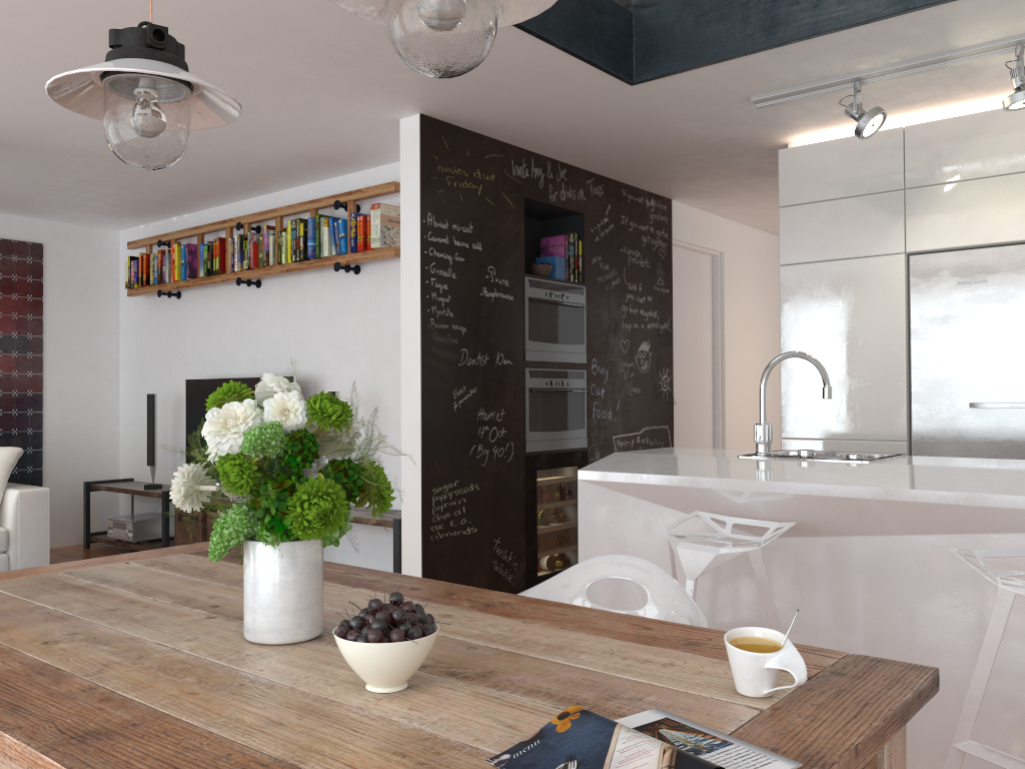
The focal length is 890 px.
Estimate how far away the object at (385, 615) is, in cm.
123.6
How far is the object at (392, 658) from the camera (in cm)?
123.6
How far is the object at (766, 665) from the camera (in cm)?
118.6
